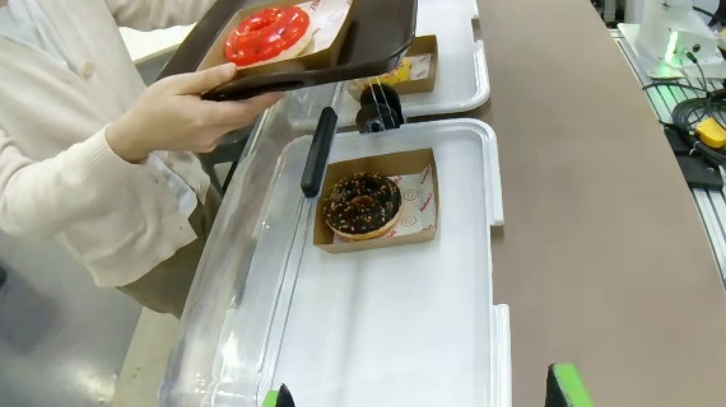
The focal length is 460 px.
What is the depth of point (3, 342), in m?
1.852
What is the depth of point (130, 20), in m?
0.588
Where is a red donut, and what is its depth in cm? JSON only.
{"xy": [273, 34], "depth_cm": 38.8}
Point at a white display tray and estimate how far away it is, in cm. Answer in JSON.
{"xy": [446, 13], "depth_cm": 80.6}
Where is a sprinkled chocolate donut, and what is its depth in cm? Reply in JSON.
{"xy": [361, 207], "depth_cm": 53.1}
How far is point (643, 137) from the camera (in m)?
0.537
